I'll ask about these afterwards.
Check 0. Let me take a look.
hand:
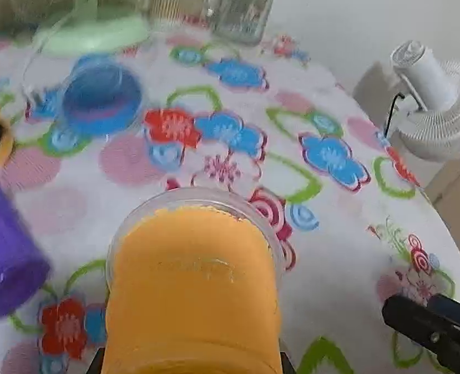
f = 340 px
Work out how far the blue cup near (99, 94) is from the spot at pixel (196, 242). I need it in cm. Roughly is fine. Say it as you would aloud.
twenty-seven centimetres

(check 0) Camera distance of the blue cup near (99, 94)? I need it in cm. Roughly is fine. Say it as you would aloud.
thirty-two centimetres

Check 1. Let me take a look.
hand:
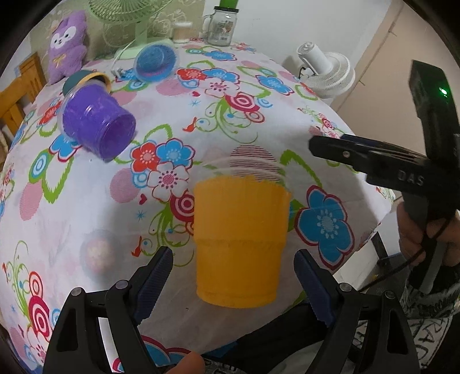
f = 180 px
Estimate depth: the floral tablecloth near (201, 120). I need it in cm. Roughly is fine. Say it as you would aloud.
twenty centimetres

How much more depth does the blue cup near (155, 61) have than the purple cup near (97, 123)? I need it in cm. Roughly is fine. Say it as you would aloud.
twelve centimetres

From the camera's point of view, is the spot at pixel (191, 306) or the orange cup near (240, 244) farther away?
the spot at pixel (191, 306)

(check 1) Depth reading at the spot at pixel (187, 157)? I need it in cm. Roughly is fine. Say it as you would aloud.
seventeen centimetres

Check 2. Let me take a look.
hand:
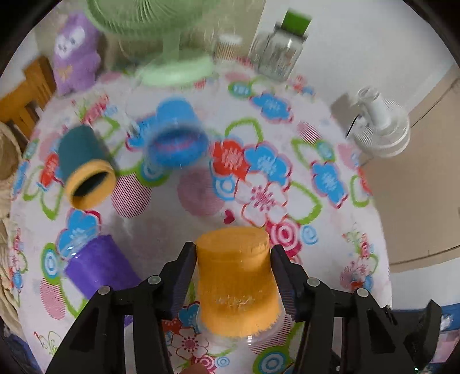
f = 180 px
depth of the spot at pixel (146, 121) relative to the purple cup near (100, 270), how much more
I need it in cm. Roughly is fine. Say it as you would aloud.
twelve centimetres

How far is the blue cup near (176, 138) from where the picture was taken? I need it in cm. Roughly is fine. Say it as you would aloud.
twenty-two centimetres

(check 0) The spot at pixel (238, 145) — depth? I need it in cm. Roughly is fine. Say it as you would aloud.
thirty-two centimetres

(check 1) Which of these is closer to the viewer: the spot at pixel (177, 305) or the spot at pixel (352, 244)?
the spot at pixel (177, 305)

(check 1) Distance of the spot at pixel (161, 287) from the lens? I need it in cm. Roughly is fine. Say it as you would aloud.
nine centimetres

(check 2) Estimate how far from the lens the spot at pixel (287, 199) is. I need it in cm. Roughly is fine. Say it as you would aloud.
twenty-three centimetres

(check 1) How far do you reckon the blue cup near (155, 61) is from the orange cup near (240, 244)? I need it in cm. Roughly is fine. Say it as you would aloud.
thirty-five centimetres

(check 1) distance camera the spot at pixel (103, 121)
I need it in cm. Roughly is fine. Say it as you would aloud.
eleven centimetres

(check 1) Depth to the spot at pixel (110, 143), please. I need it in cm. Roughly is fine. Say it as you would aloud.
fourteen centimetres

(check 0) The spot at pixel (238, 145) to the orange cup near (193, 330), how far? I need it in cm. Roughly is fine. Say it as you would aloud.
twenty-six centimetres

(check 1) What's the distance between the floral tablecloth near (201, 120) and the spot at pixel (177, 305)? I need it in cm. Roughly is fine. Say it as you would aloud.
twenty centimetres

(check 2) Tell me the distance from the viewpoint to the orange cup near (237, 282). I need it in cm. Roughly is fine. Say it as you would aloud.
ten centimetres

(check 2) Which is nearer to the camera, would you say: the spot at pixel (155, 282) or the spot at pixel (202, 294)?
the spot at pixel (155, 282)

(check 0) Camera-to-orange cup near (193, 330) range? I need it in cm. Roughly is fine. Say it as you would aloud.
eight centimetres

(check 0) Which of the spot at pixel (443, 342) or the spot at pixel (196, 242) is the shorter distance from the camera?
the spot at pixel (196, 242)

